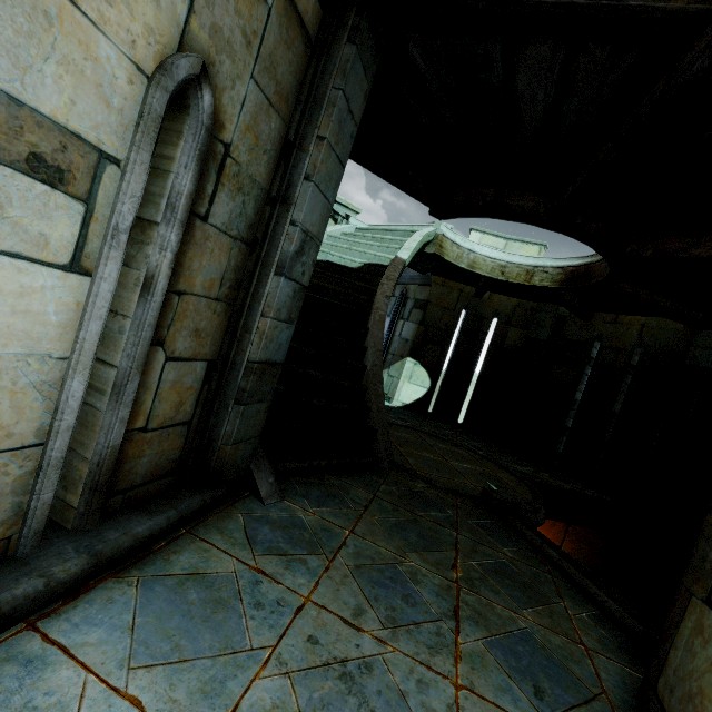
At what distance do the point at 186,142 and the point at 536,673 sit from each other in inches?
145

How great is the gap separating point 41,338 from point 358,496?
10.3 ft

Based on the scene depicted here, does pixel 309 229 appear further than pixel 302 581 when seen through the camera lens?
Yes

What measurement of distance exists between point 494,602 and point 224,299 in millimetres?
3082

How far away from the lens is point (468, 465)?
6.68 metres

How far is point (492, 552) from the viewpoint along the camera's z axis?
358 centimetres

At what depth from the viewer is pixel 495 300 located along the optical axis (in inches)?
417

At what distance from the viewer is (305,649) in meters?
1.86

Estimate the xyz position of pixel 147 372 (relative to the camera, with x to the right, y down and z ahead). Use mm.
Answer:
(-1226, 95, 2092)

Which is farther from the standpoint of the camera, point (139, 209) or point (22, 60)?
point (139, 209)

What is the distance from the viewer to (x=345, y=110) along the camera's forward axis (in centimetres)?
284

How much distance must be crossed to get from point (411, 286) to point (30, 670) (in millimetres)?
11291

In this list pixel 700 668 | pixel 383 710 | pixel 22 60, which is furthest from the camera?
pixel 700 668

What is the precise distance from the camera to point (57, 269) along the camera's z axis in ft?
4.87

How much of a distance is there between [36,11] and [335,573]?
3131 millimetres

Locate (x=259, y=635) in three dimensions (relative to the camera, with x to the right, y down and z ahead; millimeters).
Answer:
(-500, 1454, 1851)

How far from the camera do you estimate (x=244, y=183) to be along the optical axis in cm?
234

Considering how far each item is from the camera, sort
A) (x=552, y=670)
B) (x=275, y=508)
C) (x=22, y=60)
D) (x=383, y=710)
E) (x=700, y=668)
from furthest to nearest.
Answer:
1. (x=275, y=508)
2. (x=552, y=670)
3. (x=700, y=668)
4. (x=383, y=710)
5. (x=22, y=60)

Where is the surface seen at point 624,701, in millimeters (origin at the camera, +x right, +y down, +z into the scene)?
(1667, 2143, 2209)

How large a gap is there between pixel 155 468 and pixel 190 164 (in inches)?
75.6

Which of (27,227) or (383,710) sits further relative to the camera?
(383,710)

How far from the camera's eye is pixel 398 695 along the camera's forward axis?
177 cm

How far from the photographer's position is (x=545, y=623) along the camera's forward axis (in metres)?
2.72
